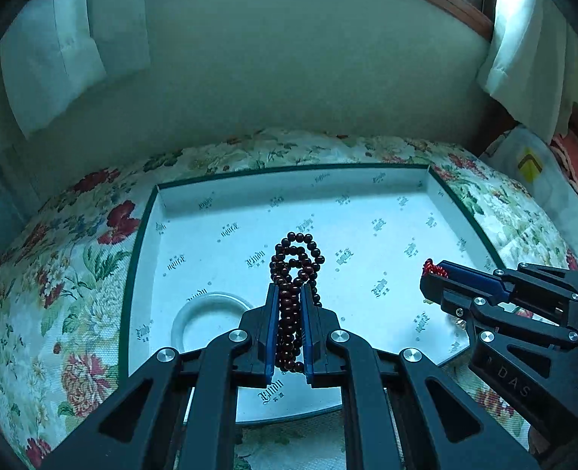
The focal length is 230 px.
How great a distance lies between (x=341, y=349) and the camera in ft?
0.229

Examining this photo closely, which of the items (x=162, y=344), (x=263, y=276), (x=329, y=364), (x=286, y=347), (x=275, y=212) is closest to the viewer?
(x=329, y=364)

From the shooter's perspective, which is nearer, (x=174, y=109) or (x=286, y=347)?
(x=286, y=347)

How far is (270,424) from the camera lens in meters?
0.116

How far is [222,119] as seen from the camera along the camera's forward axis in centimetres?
38.8

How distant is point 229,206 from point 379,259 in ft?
0.523

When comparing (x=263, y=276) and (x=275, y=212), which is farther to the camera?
(x=275, y=212)

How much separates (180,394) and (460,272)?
16.2cm

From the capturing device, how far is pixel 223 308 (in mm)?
166

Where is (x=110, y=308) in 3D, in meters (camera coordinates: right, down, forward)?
(-0.161, 0.067, 0.158)

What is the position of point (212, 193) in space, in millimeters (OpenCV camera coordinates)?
(-80, -43, 233)

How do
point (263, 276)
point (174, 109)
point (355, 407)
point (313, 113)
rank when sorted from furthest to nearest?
1. point (313, 113)
2. point (174, 109)
3. point (263, 276)
4. point (355, 407)

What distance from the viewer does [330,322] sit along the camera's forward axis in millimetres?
86

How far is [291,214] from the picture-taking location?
23.6cm

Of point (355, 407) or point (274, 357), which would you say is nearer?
point (355, 407)

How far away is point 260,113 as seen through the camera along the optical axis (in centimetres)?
40.1

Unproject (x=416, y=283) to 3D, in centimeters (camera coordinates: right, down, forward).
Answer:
(11.6, 4.4, 18.7)

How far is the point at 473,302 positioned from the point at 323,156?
27.7 cm

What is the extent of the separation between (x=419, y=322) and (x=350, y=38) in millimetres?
470

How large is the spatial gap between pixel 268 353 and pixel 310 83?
452 millimetres

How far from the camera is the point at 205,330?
156mm

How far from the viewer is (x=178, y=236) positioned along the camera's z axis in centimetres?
21.2

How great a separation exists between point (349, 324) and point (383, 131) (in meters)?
0.484
